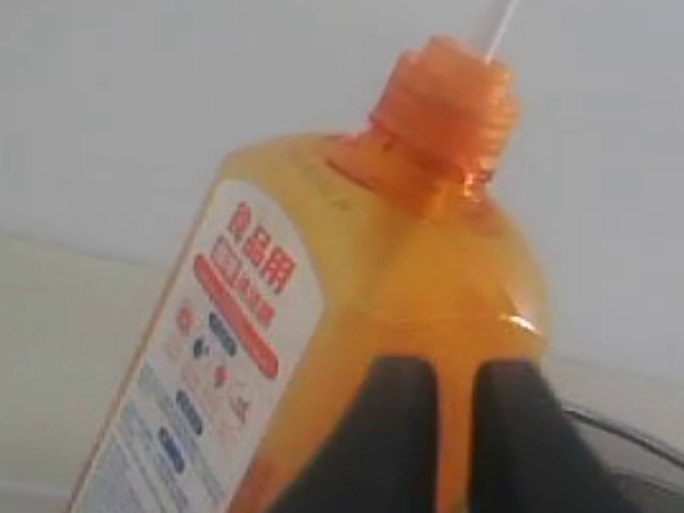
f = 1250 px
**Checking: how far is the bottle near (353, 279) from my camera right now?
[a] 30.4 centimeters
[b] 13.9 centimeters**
[a] 30.4 centimeters

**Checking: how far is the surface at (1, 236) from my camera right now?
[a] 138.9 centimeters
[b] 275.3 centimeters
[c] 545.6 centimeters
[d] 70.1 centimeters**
[d] 70.1 centimeters

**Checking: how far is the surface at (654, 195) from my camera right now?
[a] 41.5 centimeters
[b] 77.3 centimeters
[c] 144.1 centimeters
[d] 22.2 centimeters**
[b] 77.3 centimeters

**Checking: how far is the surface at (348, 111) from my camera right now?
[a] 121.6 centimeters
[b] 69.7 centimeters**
[b] 69.7 centimeters

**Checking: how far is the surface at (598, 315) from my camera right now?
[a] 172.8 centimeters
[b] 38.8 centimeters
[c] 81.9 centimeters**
[c] 81.9 centimeters

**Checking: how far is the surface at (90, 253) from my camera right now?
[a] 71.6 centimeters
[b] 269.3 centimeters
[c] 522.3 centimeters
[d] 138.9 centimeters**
[a] 71.6 centimeters

